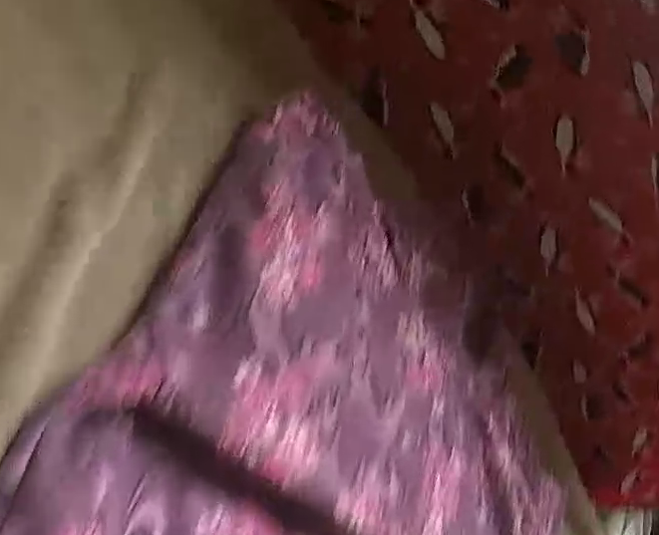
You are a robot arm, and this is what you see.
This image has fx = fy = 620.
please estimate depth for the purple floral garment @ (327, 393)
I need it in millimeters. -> approx. 278 mm
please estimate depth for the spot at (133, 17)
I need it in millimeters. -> approx. 278 mm
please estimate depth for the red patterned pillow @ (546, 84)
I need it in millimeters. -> approx. 409 mm
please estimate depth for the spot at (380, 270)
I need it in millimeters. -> approx. 343 mm
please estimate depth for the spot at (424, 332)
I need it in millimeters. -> approx. 366 mm
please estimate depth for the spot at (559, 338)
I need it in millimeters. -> approx. 556 mm
